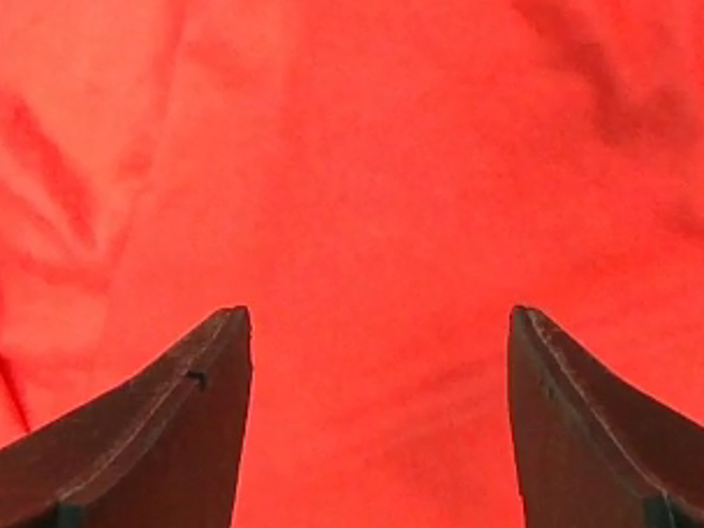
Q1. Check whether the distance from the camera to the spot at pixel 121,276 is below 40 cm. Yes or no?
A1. yes

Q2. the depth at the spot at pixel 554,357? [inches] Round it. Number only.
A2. 5

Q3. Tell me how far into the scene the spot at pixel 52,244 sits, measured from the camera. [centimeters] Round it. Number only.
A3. 30

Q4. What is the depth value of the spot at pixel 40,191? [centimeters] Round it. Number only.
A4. 30

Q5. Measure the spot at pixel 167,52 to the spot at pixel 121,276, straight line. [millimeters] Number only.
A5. 73

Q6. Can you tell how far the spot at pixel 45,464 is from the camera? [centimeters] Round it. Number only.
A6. 9

